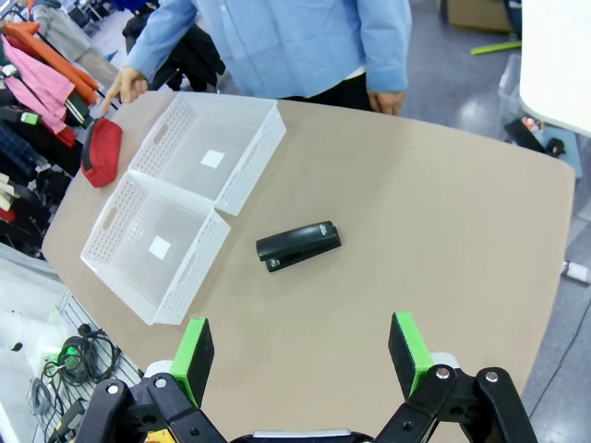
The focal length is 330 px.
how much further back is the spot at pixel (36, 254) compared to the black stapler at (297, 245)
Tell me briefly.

1884 millimetres.

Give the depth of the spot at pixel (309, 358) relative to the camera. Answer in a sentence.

It's roughly 438 millimetres from the lens.

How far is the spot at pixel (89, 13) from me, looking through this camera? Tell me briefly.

Maybe 3869 millimetres.

